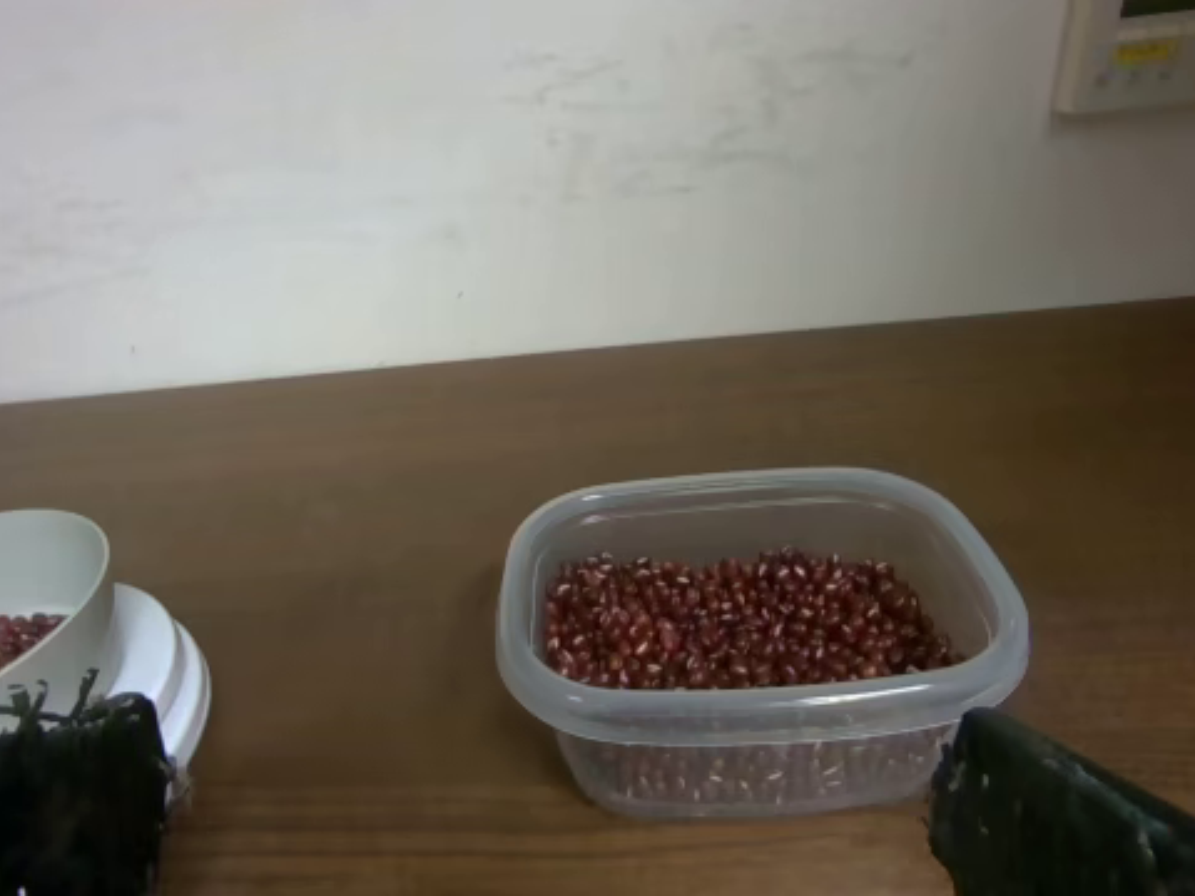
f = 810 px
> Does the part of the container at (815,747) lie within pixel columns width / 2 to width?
Yes.
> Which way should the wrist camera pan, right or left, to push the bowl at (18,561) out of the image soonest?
Right.
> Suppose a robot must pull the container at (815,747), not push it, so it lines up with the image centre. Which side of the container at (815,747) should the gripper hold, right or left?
Left.
